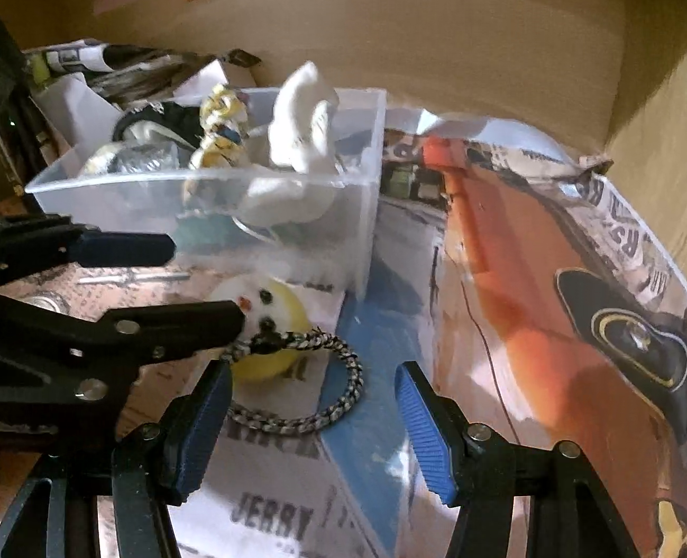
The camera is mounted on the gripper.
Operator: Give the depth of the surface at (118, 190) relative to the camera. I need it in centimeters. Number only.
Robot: 15.0
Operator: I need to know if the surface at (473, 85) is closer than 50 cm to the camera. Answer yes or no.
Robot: yes
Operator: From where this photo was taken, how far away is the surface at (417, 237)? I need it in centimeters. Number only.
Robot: 22.6
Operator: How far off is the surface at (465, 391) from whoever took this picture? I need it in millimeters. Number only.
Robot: 139
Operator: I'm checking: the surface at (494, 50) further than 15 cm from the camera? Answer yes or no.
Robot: yes
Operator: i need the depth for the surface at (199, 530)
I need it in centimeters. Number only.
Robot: 8.9
